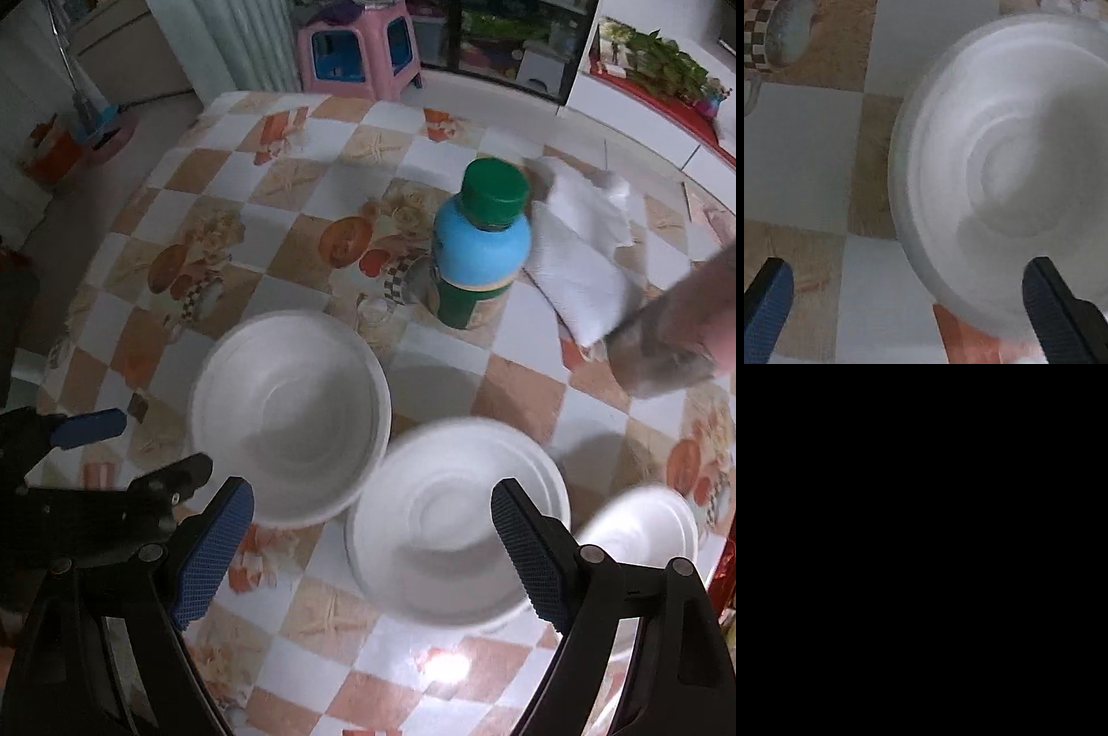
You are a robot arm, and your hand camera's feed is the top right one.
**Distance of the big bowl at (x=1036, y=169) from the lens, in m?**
around 0.184 m

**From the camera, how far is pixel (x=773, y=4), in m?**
around 0.166 m

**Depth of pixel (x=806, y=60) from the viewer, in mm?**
around 168 mm

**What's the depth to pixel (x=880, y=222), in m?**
around 0.173 m

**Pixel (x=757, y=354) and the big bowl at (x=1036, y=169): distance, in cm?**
around 14.7 cm

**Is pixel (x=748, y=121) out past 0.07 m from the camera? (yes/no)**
yes

